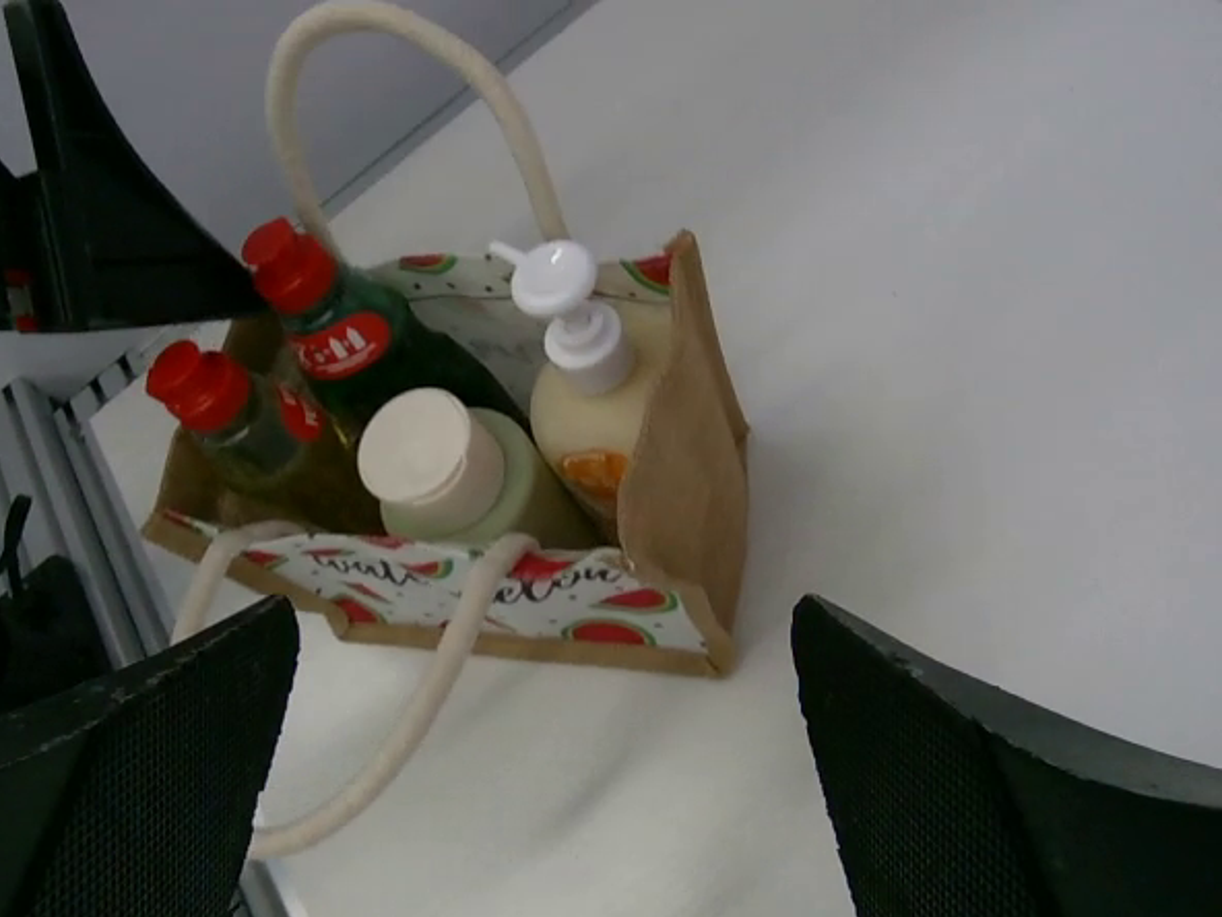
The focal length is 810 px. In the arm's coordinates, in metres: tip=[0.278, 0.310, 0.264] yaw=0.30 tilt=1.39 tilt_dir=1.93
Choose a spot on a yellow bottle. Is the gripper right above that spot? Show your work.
Yellow bottle: at (242, 424)
Where the gripper would land: (716, 806)
Offset right in the picture ≈ -0.142 m
Offset up in the picture ≈ 0.118 m
Picture right, in the arm's axes = (cos(yaw), sin(yaw)) = (cos(0.30), sin(0.30)) = (0.955, 0.296)
Picture up, in the arm's axes = (-sin(yaw), cos(yaw)) = (-0.296, 0.955)
Move = offset right × picture right + offset up × picture up = -0.142 × (0.955, 0.296) + 0.118 × (-0.296, 0.955) = (-0.171, 0.071) m
New position = tip + move = (0.278, 0.310) + (-0.171, 0.071) = (0.107, 0.381) m
Distance to move = √((-0.171)² + 0.071²) = 0.185 m
Lined up (within 0.02 m)? 0.185 ≥ 0.02, so no
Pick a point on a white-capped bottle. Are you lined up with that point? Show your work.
White-capped bottle: at (428, 465)
Where the gripper would land: (716, 806)
Offset right in the picture ≈ -0.076 m
Offset up in the picture ≈ 0.101 m
Picture right, in the arm's axes = (cos(yaw), sin(yaw)) = (cos(0.30), sin(0.30)) = (0.955, 0.296)
Picture up, in the arm's axes = (-sin(yaw), cos(yaw)) = (-0.296, 0.955)
Move = offset right × picture right + offset up × picture up = -0.076 × (0.955, 0.296) + 0.101 × (-0.296, 0.955) = (-0.102, 0.074) m
New position = tip + move = (0.278, 0.310) + (-0.102, 0.074) = (0.176, 0.384) m
Distance to move = √((-0.102)² + 0.074²) = 0.126 m
Lined up (within 0.02 m)? 0.126 ≥ 0.02, so no
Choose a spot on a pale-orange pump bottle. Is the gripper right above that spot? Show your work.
Pale-orange pump bottle: at (583, 403)
Where the gripper would land: (716, 806)
Offset right in the picture ≈ -0.022 m
Offset up in the picture ≈ 0.131 m
Picture right, in the arm's axes = (cos(yaw), sin(yaw)) = (cos(0.30), sin(0.30)) = (0.955, 0.296)
Picture up, in the arm's axes = (-sin(yaw), cos(yaw)) = (-0.296, 0.955)
Move = offset right × picture right + offset up × picture up = -0.022 × (0.955, 0.296) + 0.131 × (-0.296, 0.955) = (-0.060, 0.119) m
New position = tip + move = (0.278, 0.310) + (-0.060, 0.119) = (0.218, 0.429) m
Distance to move = √((-0.060)² + 0.119²) = 0.133 m
Lined up (within 0.02 m)? 0.133 ≥ 0.02, so no
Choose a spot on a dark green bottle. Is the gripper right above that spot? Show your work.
Dark green bottle: at (345, 333)
Where the gripper would land: (716, 806)
Offset right in the picture ≈ -0.110 m
Offset up in the picture ≈ 0.160 m
Picture right, in the arm's axes = (cos(yaw), sin(yaw)) = (cos(0.30), sin(0.30)) = (0.955, 0.296)
Picture up, in the arm's axes = (-sin(yaw), cos(yaw)) = (-0.296, 0.955)
Move = offset right × picture right + offset up × picture up = -0.110 × (0.955, 0.296) + 0.160 × (-0.296, 0.955) = (-0.152, 0.120) m
New position = tip + move = (0.278, 0.310) + (-0.152, 0.120) = (0.126, 0.430) m
Distance to move = √((-0.152)² + 0.120²) = 0.194 m
Lined up (within 0.02 m)? 0.194 ≥ 0.02, so no
